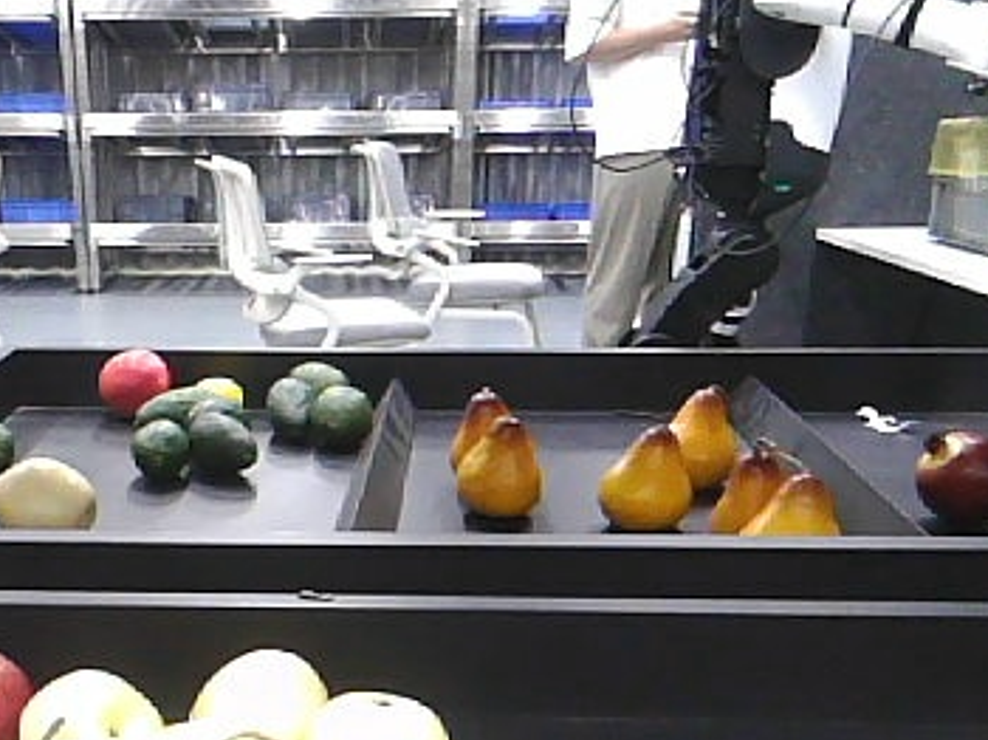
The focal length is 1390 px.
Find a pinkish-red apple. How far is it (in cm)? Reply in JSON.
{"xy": [131, 377], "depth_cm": 156.2}
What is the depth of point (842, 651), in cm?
83.5
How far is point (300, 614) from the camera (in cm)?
84.8
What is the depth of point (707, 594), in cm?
94.2
